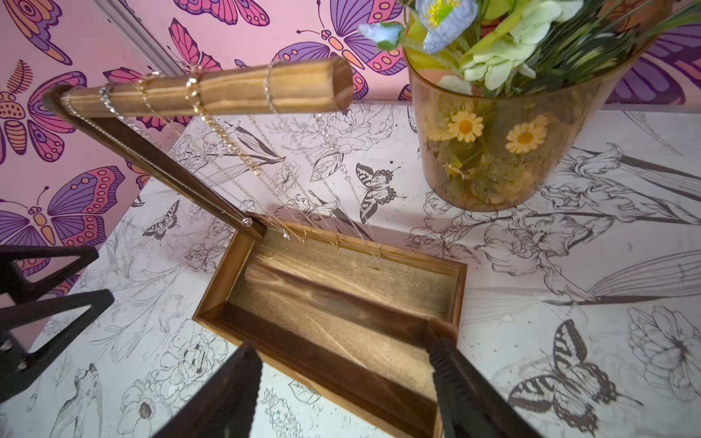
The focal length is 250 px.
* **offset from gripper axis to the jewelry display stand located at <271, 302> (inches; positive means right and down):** (-3.9, 6.1)
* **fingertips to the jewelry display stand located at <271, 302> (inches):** 10.2
